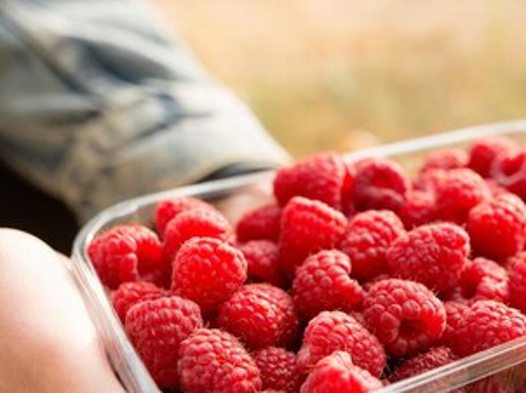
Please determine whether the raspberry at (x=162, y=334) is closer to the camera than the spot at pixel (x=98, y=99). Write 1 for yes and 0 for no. 1
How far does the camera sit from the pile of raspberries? Roughly 15.6 inches.
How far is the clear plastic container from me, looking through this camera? 14.5 inches or so.
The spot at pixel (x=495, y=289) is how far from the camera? Approximately 15.3 inches.
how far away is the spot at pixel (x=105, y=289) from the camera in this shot Close to 15.4 inches.
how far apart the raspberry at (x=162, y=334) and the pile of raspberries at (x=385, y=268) I'd say 2.7 inches.
